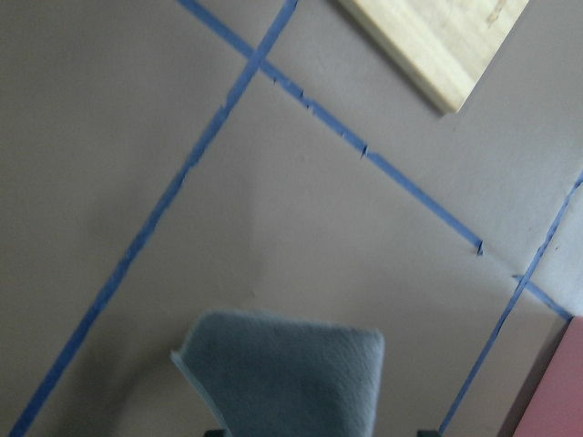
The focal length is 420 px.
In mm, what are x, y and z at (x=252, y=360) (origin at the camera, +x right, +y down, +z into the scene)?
(-23, 82, 249)

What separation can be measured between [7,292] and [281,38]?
28.6 cm

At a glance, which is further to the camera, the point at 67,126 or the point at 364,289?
the point at 364,289

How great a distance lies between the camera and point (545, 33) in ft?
1.51

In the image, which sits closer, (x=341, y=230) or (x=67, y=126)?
(x=67, y=126)

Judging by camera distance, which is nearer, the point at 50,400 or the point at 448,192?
the point at 50,400

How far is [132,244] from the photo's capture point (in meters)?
0.33

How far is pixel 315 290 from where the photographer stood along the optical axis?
401 millimetres

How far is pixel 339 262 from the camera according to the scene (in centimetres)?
40.6

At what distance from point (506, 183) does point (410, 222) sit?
13.3 centimetres

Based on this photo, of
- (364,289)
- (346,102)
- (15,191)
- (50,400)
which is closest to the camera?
(15,191)

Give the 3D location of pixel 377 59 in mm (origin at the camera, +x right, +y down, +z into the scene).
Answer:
(78, -148, 388)

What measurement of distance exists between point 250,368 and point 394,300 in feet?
0.75

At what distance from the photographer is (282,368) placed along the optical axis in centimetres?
23.9

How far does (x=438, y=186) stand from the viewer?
0.44 metres

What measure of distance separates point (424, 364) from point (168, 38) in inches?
16.04

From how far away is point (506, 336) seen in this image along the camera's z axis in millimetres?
509

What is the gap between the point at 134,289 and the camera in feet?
1.11

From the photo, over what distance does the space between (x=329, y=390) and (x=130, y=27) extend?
0.28m

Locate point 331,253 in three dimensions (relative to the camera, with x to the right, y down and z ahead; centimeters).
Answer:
(3.7, 3.1, 40.1)

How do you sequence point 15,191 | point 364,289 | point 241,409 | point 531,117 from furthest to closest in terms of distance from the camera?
point 531,117 → point 364,289 → point 15,191 → point 241,409

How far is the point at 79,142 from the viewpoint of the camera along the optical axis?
1.011ft

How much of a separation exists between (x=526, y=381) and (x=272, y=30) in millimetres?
513
